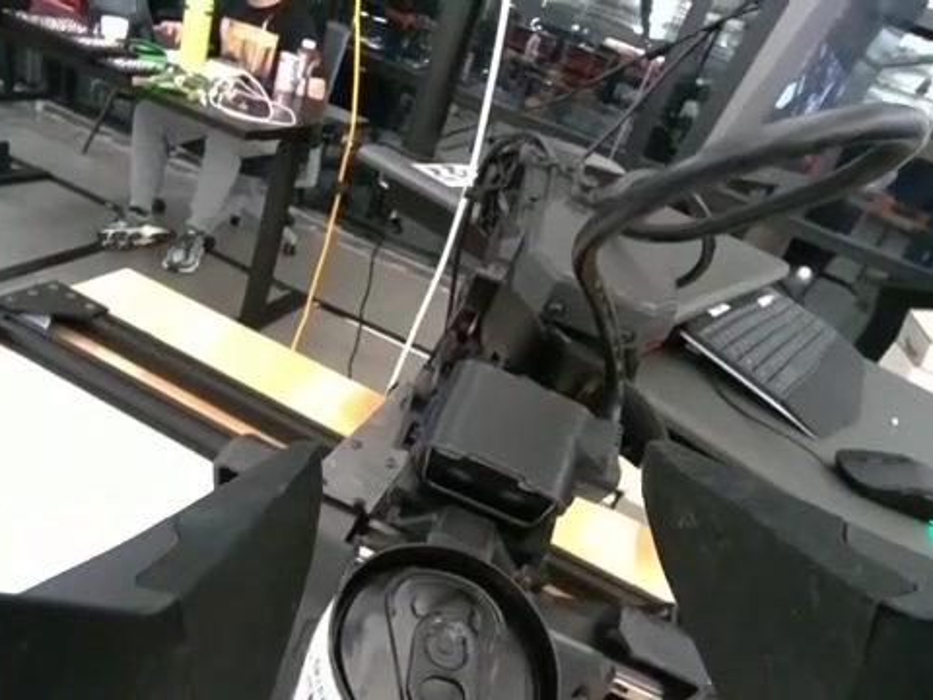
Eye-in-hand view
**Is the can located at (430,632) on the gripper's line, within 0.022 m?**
No.

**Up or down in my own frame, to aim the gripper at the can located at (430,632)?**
Down.

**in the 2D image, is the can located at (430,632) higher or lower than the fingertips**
Lower.

